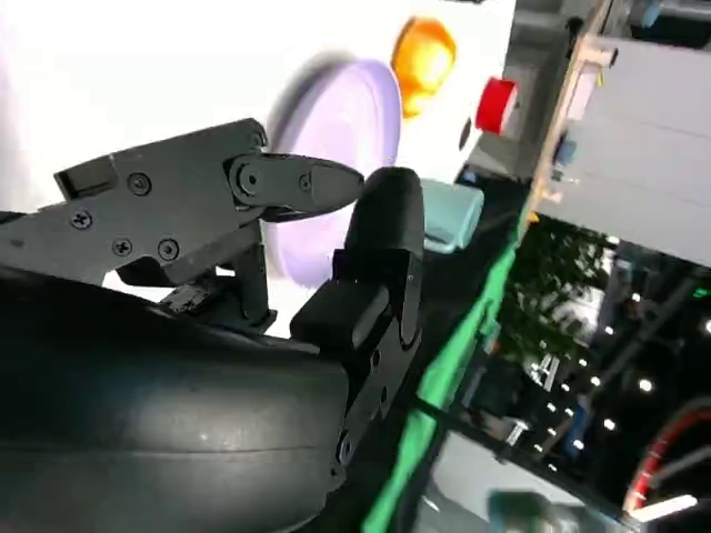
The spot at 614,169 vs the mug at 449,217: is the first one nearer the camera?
No
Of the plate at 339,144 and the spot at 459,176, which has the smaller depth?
The plate at 339,144
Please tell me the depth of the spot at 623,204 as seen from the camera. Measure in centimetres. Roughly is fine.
237 cm
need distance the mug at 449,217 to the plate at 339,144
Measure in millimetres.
227 mm
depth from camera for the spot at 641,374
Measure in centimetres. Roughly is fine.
446 cm
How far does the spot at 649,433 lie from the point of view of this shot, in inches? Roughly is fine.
171 in
